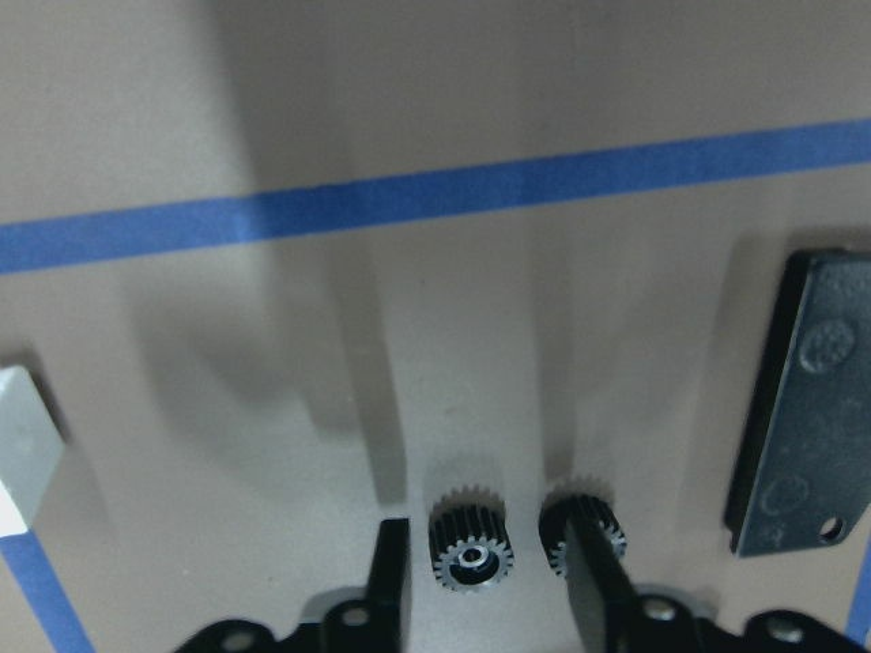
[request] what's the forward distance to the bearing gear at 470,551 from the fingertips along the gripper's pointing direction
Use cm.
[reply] 0.9cm
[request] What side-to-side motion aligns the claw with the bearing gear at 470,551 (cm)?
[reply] left: 0.4cm
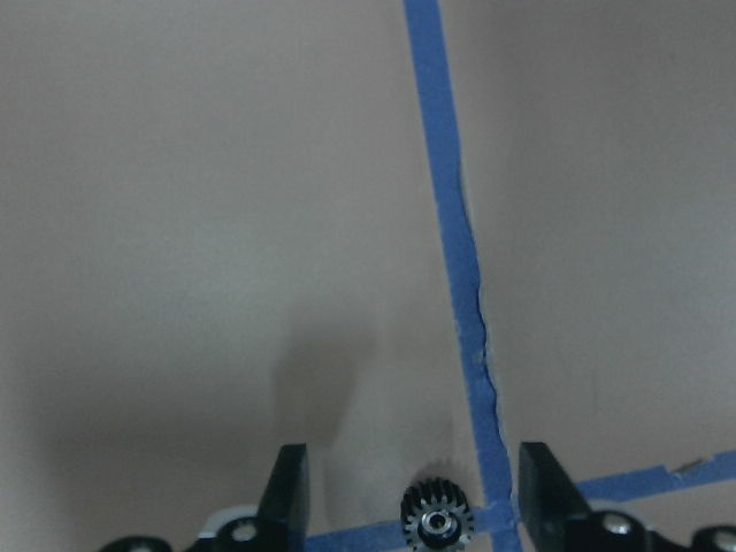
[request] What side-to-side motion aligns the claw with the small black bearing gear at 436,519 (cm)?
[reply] right: 0.8cm
